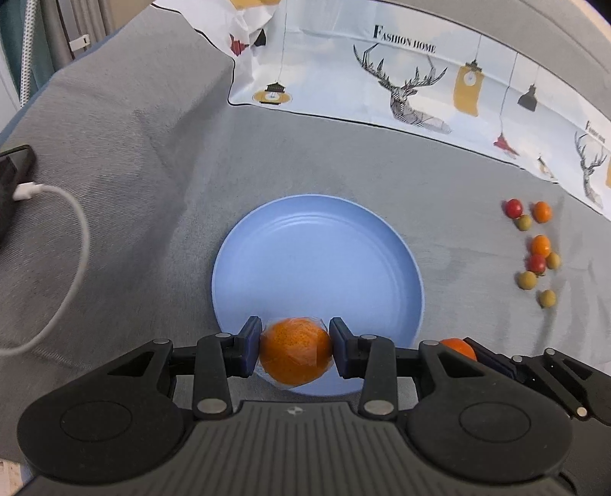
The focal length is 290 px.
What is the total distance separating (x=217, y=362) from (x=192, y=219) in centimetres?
23.7

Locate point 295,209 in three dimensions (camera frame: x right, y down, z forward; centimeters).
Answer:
(-0.2, -4.7, 29.0)

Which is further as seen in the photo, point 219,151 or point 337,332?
point 219,151

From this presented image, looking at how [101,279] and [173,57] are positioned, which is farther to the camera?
[173,57]

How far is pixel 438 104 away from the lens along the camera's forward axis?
0.455 m

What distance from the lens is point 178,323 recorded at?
24.0 cm

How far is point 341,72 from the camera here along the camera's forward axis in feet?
1.488

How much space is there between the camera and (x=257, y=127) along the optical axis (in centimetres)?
37.4

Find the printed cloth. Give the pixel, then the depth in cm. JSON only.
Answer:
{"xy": [420, 76], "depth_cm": 44.0}

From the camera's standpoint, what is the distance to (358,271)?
10.93 inches

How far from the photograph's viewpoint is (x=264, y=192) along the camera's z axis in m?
0.321

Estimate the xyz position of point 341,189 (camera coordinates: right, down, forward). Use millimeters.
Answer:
(54, -80, 339)

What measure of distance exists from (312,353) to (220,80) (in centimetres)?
33.6

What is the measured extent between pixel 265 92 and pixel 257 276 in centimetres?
33.7

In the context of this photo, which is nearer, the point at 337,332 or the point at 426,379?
the point at 426,379

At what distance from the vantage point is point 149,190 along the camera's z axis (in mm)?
214

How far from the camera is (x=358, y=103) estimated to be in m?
0.432

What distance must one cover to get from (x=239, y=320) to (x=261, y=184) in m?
0.165
